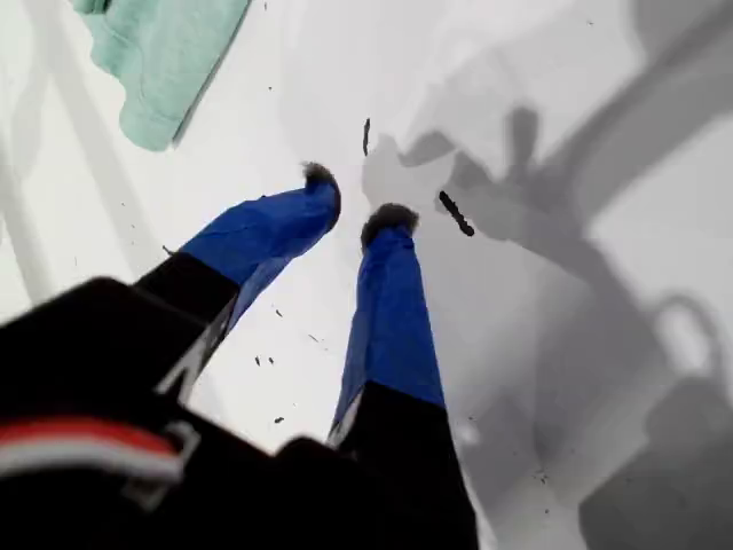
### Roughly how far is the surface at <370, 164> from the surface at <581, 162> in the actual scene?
Somewhere around 0.061 meters.

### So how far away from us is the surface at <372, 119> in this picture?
It's 0.161 meters away.

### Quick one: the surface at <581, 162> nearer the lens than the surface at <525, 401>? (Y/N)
Y.

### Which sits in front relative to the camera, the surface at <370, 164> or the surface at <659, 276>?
The surface at <659, 276> is in front.

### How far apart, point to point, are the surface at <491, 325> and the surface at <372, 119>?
Approximately 0.068 meters.

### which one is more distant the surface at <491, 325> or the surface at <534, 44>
The surface at <491, 325>, I'd say.

